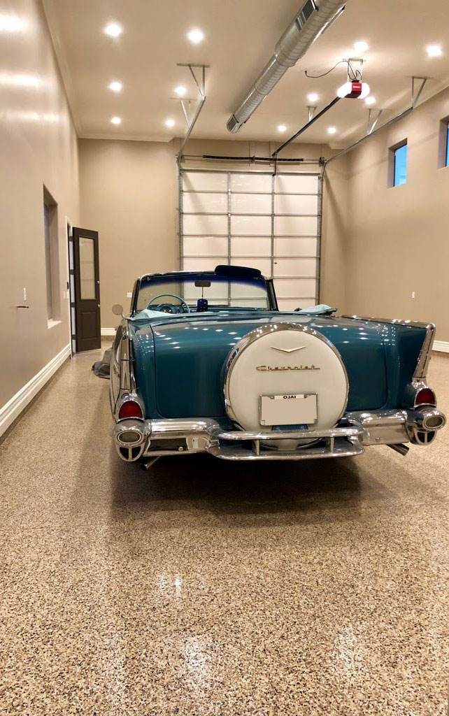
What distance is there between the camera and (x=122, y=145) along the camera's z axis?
38.5 feet

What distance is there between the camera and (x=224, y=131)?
11570 mm

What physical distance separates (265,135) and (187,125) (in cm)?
224

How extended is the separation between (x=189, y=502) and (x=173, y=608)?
2.68 feet

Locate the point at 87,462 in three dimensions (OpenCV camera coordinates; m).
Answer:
(-0.87, 0.66, 2.99)

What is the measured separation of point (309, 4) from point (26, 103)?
3.37 metres

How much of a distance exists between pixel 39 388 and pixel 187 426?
348 centimetres

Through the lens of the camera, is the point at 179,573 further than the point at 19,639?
Yes

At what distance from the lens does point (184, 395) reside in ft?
7.32

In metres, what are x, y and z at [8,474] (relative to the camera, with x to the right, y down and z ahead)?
(-1.28, 0.69, 2.78)

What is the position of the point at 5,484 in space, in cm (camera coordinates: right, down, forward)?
(-122, 71, 263)

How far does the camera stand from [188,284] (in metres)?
4.11

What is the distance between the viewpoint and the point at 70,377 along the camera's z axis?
6.30 m

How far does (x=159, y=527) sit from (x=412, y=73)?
911cm

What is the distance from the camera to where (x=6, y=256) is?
3.79m

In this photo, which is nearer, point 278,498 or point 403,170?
point 278,498

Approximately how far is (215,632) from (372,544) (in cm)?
83

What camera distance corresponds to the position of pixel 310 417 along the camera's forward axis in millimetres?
2123

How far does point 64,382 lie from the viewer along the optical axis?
235 inches

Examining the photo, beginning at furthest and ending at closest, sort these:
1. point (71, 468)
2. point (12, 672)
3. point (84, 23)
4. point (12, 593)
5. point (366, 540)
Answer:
point (84, 23)
point (71, 468)
point (366, 540)
point (12, 593)
point (12, 672)

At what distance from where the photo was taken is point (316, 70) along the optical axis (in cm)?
807

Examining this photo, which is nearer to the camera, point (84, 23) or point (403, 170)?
point (84, 23)

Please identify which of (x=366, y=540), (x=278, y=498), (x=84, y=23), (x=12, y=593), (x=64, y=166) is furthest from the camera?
(x=64, y=166)
